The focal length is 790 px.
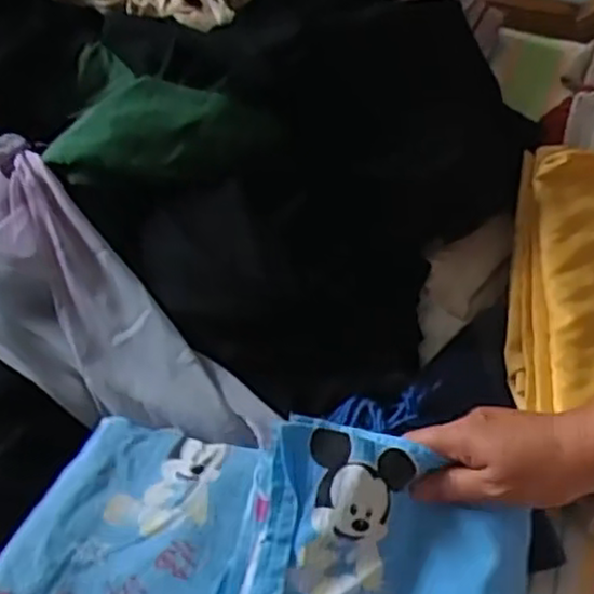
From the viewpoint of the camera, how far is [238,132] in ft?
2.230

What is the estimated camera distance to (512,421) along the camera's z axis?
465 millimetres

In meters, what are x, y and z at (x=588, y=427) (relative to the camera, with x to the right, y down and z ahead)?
(0.167, 0.075, 0.437)

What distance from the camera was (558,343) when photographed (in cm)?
63.8

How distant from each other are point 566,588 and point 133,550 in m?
0.338

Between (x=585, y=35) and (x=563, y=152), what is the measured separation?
1.527ft

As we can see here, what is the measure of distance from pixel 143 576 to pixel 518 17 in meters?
0.912

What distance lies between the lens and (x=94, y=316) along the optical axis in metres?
0.655

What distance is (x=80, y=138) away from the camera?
0.672 meters

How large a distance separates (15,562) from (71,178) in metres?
0.300

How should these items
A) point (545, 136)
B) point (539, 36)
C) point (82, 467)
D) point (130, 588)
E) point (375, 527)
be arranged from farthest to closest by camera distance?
point (539, 36) > point (545, 136) > point (82, 467) > point (130, 588) > point (375, 527)

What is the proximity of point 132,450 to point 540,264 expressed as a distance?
15.34 inches

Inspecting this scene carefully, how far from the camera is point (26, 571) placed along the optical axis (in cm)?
55.1

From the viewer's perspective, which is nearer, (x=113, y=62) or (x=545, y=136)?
(x=113, y=62)

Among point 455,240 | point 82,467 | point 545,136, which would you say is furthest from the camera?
point 545,136

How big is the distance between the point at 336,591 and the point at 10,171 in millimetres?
445

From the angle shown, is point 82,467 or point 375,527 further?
point 82,467

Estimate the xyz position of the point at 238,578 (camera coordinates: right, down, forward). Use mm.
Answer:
(-36, 176, 491)

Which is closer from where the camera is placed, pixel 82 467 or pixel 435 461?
pixel 435 461

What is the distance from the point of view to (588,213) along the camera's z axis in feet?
2.485

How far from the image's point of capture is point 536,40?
3.595 feet

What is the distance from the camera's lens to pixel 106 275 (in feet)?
2.166

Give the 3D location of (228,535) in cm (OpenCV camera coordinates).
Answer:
(-4.7, 16.6, 54.8)
